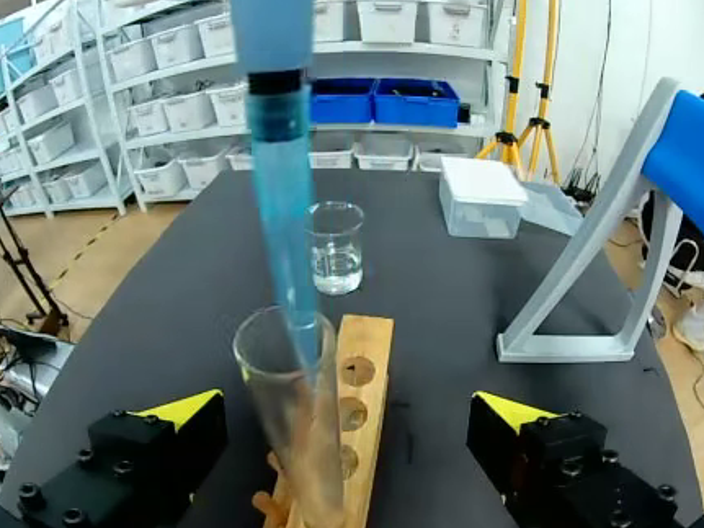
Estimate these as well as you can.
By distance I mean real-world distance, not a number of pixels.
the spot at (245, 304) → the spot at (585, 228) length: 33.7 cm.
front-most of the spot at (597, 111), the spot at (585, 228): The spot at (585, 228).
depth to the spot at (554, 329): 32.1 cm.
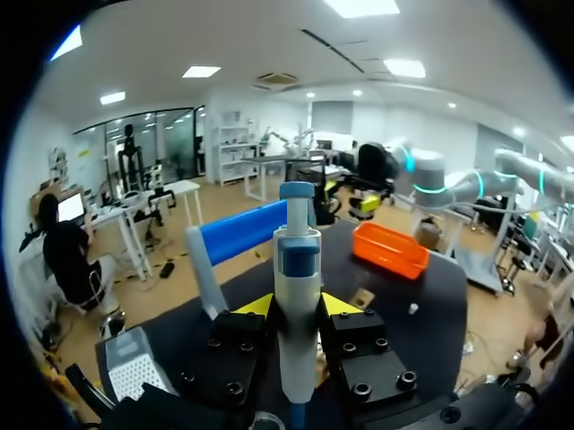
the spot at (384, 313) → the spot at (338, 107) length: 615.0 cm.
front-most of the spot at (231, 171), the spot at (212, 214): The spot at (212, 214).
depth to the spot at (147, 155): 376.9 cm.
